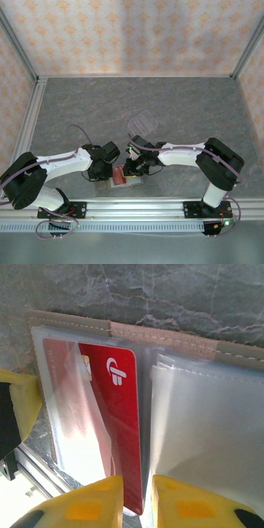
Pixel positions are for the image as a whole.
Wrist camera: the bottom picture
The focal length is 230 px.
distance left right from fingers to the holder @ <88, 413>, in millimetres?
Maybe 25 millimetres to the left.
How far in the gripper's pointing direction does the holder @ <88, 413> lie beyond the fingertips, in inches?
Roughly 1.3 inches ahead of the tips.
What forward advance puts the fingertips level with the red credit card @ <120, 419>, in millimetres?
19 millimetres or so.
